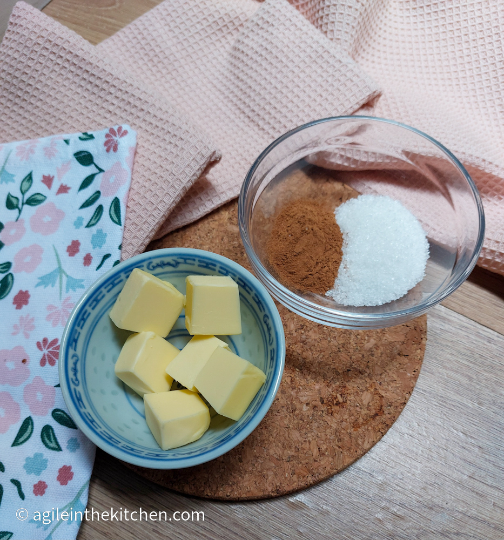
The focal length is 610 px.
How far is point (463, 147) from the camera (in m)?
0.346
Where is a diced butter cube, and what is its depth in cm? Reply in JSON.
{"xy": [229, 383], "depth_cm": 27.0}
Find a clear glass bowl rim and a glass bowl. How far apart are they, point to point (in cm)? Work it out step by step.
Clear glass bowl rim: pixel (335, 314), depth ~ 30.0 cm
Glass bowl: pixel (372, 174), depth ~ 35.7 cm
Offset across the image ~ 8.2 cm
Depth offset = 35.7 - 30.0 = 5.7 cm
Distance = sqrt(offset across the image**2 + depth offset**2) = sqrt(8.2**2 + 5.7**2) = 10.0 cm
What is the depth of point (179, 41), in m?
0.367
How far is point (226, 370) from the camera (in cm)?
27.3
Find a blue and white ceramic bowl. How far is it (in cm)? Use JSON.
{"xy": [122, 403], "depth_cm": 29.7}
